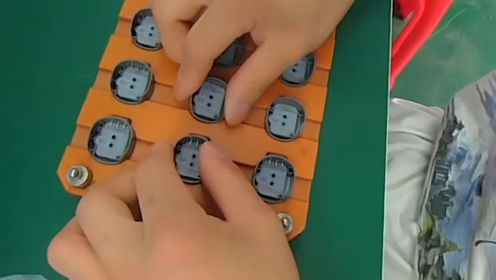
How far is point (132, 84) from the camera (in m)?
0.229
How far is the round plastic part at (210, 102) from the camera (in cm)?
23.1
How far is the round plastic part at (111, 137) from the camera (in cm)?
21.8
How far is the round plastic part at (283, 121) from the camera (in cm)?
23.5
